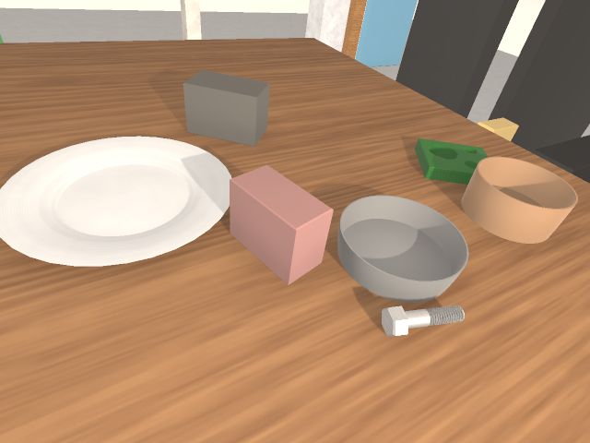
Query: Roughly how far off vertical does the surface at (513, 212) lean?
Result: 1 degree
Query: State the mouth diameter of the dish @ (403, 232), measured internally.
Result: 10 centimeters
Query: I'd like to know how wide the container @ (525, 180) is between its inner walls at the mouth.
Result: 9 centimeters
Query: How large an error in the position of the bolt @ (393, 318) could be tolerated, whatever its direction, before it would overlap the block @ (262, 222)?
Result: 6 centimeters
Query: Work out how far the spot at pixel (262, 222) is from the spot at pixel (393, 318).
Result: 11 centimeters
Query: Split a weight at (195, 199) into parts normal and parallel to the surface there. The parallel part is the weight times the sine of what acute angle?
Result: 22 degrees
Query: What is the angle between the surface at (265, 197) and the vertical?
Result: 89 degrees
